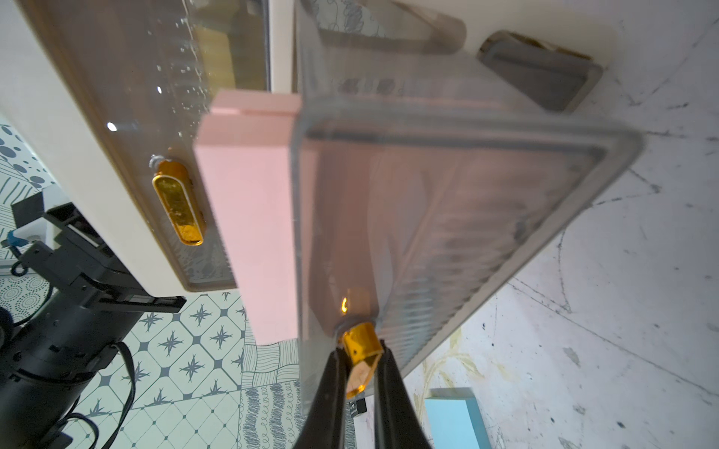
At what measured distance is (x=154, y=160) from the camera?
12.5cm

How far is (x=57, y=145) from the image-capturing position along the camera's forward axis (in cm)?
10.9

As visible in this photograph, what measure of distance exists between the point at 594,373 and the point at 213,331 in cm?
73.6

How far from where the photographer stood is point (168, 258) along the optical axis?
0.17 m

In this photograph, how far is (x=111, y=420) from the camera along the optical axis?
20.55 inches

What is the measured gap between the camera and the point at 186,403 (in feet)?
1.84

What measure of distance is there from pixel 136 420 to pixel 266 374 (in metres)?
0.26

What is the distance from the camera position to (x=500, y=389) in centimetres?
19.4

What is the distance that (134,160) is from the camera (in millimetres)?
123

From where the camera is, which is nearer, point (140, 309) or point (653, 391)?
point (653, 391)

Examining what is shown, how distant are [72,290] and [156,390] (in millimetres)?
565

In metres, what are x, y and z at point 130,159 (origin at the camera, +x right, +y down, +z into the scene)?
(-0.110, -0.027, 0.122)

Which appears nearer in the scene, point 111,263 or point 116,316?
point 111,263

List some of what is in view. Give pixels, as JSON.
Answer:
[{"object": "pink notes", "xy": [249, 202]}]

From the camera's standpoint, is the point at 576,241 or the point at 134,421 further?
the point at 134,421

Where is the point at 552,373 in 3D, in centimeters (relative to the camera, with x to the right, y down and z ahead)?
(12.3, 8.9, 15.7)

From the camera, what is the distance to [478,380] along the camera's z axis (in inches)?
8.48

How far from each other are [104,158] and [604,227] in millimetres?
249
